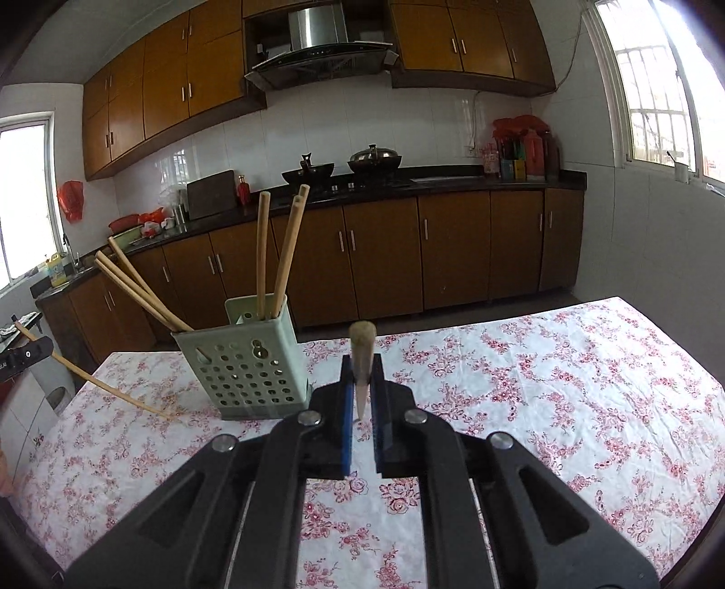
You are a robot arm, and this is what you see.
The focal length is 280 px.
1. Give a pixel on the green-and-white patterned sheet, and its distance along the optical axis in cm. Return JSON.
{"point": null, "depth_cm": null}
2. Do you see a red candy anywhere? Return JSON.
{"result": false}
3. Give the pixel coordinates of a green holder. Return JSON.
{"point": [245, 363]}
